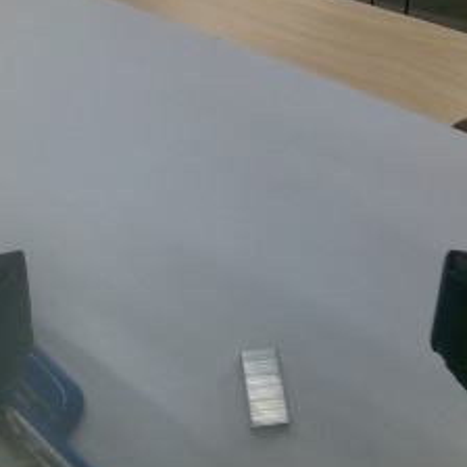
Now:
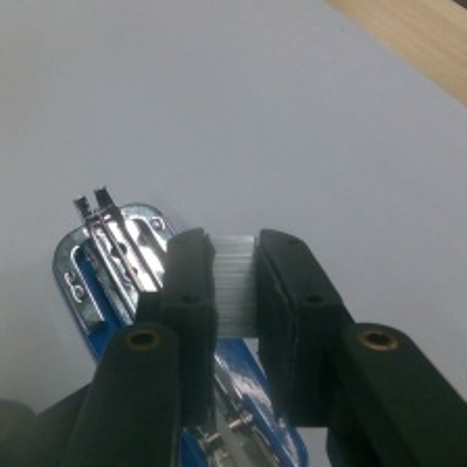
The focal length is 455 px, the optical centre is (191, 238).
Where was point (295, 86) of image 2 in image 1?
[26, 56]
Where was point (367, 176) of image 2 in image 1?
[107, 113]
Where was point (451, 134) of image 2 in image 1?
[179, 52]
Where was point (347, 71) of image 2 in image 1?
[75, 29]
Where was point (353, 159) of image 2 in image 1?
[91, 103]
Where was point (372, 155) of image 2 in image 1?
[108, 93]
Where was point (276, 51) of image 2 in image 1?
[3, 31]
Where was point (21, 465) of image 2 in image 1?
on the gripper
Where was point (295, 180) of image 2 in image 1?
[36, 140]
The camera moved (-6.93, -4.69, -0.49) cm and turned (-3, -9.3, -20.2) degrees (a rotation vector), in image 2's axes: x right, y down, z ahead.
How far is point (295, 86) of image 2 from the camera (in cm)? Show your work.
Same point in image 1: (26, 56)
Lens distortion: small
Without the rotation = (26, 56) rotated by (3, 9.3, 20.2) degrees = (176, 2)
Shift in x = 176 - 295 = -119 px
Pixels from centre = 176 - 191 = -15 px
Depth = (focal length * move right - pixels from centre * move ahead) / shift = (455 * (-6.93) - (-15) * (-0.49)) / (-119) = (-3153.15 - 7.35) / (-119) = -3160.5 / (-119) = 26.6 cm
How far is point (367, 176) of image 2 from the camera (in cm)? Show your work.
Same point in image 1: (107, 113)
Lens distortion: small
Without the rotation = (107, 113) rotated by (3, 9.3, 20.2) degrees = (232, 80)
Shift in x = 232 - 367 = -135 px
Pixels from centre = 232 - 191 = 41 px
Depth = (focal length * move right - pixels from centre * move ahead) / shift = (455 * (-6.93) - 41 * (-0.49)) / (-135) = (-3153.15 - (-20.09)) / (-135) = -3133.06 / (-135) = 23.2 cm
